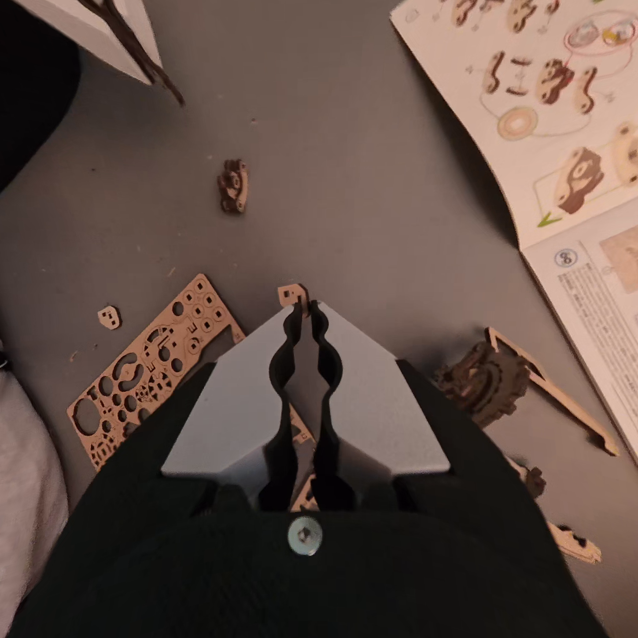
(1) Could you check which is nearer to the camera, pixel (585, 222) or pixel (170, 401)?
Options: pixel (170, 401) | pixel (585, 222)
Solution: pixel (170, 401)
(2) Could you check which is nearer to the camera, pixel (375, 21) or pixel (561, 44)?
Options: pixel (375, 21) | pixel (561, 44)
Solution: pixel (561, 44)
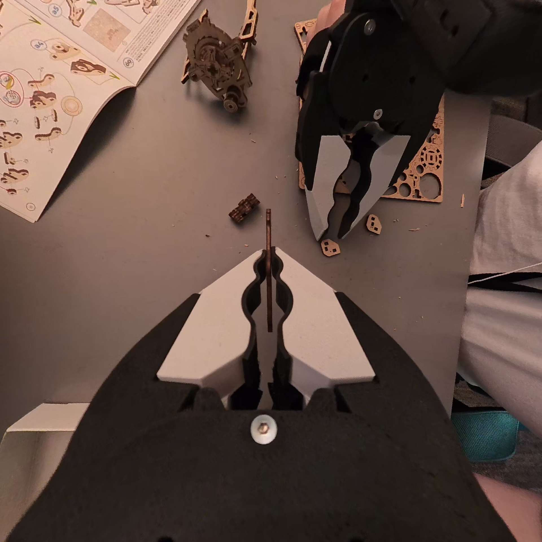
(3) Could you check which is nearer to the camera, pixel (361, 23) or pixel (67, 106)?
Options: pixel (361, 23) | pixel (67, 106)
Solution: pixel (361, 23)
(4) Could you check which is nearer to the camera, pixel (329, 270) or pixel (511, 82)?
Options: pixel (511, 82) | pixel (329, 270)
Solution: pixel (511, 82)
